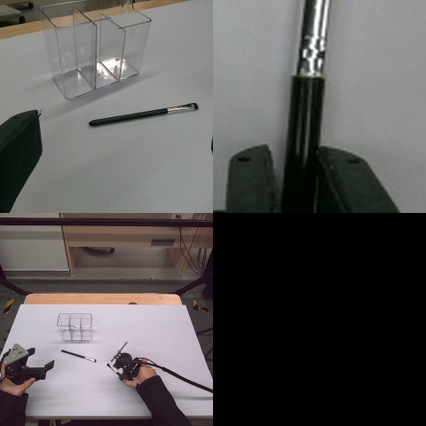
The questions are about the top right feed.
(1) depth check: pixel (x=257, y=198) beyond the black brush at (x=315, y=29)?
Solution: no
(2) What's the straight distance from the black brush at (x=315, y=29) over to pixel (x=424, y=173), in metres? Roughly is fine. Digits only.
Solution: 0.04
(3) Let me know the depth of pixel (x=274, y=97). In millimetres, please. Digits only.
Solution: 111
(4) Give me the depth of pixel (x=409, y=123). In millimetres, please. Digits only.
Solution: 114
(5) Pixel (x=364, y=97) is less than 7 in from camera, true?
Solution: yes
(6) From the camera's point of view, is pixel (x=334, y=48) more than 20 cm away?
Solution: no
